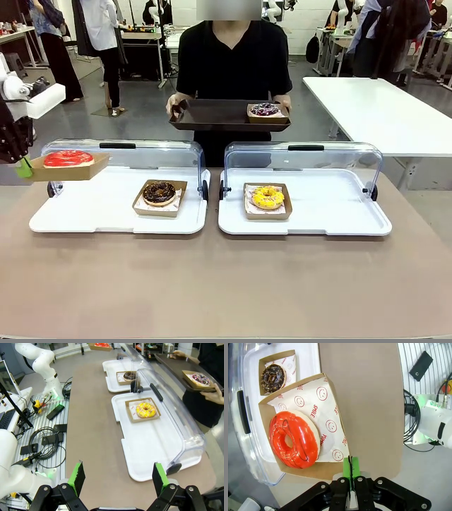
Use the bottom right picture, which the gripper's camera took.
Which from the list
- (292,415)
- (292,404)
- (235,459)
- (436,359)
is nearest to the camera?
(292,415)

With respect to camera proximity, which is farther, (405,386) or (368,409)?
(405,386)

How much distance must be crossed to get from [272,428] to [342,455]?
0.361ft

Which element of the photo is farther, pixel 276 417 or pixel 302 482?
pixel 302 482

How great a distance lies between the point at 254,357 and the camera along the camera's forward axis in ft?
1.107

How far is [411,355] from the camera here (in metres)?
0.432

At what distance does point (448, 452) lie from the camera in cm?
87.3

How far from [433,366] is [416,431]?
0.332 meters

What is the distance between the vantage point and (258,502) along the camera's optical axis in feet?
6.514

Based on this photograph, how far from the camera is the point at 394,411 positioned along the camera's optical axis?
0.379 metres

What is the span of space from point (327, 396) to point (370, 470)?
0.380 metres

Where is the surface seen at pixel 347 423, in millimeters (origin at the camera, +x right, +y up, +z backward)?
(24, 19, -401)

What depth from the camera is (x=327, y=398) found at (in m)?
0.156

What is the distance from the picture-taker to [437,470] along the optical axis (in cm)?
94.2

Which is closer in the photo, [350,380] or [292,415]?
[292,415]

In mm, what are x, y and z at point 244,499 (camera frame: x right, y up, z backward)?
(-2275, -1683, -2060)

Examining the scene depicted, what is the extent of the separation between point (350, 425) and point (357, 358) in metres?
0.210

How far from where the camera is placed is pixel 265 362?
0.336m

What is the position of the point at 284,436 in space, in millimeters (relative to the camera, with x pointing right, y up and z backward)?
(-81, -12, -175)

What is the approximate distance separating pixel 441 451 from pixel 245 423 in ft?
4.326

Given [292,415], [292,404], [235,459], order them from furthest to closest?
[235,459]
[292,404]
[292,415]

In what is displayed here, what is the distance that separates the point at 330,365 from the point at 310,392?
238 mm

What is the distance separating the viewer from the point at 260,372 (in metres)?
0.335
